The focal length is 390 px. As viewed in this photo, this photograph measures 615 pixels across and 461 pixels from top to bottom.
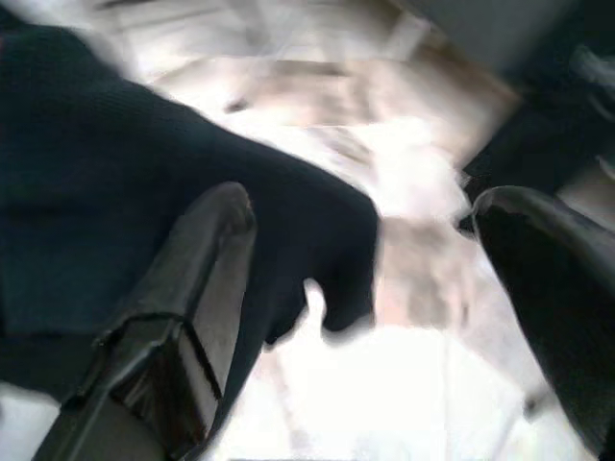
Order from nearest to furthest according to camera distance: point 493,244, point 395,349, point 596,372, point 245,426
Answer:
point 596,372 < point 493,244 < point 245,426 < point 395,349

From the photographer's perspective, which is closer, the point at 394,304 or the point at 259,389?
the point at 259,389

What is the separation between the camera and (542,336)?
75mm

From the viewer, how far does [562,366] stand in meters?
0.069

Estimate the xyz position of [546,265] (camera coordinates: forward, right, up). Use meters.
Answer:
(0.074, 0.045, -0.008)

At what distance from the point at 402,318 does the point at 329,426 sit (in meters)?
0.298

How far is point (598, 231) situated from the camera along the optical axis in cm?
6.9

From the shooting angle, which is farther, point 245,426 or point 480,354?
point 480,354

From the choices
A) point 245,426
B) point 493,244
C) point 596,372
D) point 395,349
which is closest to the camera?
point 596,372

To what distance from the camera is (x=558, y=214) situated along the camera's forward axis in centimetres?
7.5

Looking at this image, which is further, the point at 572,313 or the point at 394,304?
the point at 394,304

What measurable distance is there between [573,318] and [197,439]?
6.8cm

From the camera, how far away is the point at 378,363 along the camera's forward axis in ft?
2.809

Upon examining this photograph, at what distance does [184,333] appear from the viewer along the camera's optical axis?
0.189 ft

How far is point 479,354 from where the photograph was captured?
3.084ft

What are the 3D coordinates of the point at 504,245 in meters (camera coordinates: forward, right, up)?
(0.087, 0.044, -0.005)

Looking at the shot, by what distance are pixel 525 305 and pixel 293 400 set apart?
772mm

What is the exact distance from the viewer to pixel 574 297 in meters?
0.067

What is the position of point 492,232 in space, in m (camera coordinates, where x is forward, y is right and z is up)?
(0.091, 0.043, -0.002)

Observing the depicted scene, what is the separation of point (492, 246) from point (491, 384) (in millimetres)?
980

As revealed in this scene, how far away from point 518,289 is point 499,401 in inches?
38.85

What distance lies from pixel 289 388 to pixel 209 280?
78.6 centimetres

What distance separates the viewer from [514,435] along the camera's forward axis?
2.841 feet
